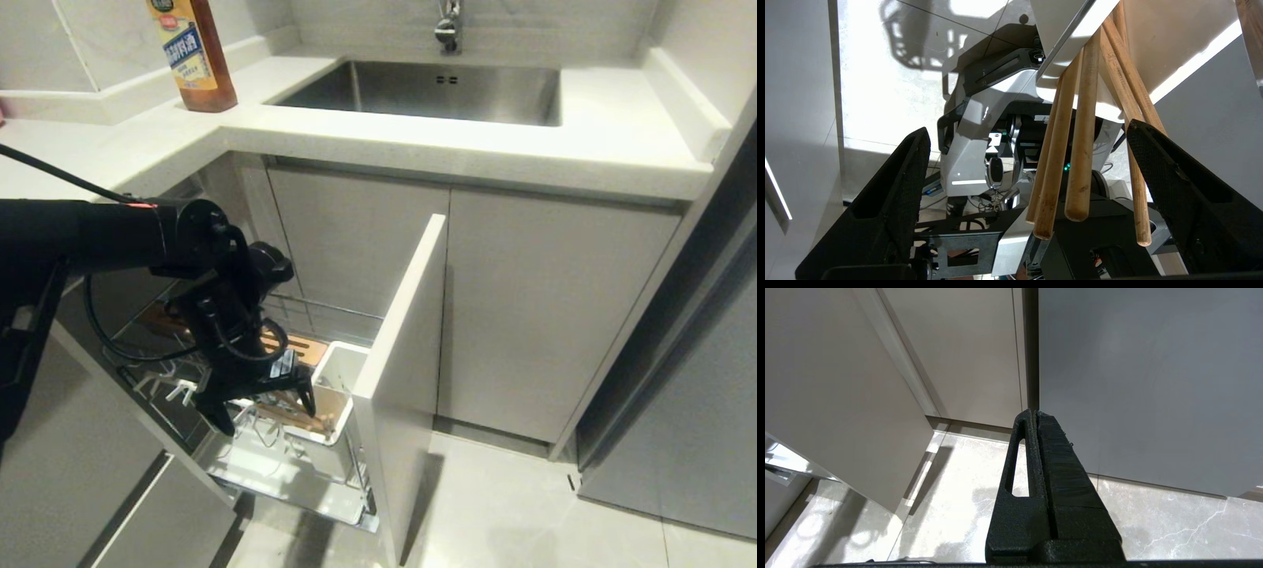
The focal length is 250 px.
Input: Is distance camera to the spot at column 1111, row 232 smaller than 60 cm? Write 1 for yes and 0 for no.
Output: 1
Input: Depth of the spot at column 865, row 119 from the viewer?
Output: Around 88.6 cm
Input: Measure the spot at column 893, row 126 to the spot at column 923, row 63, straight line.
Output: Around 31.6 cm
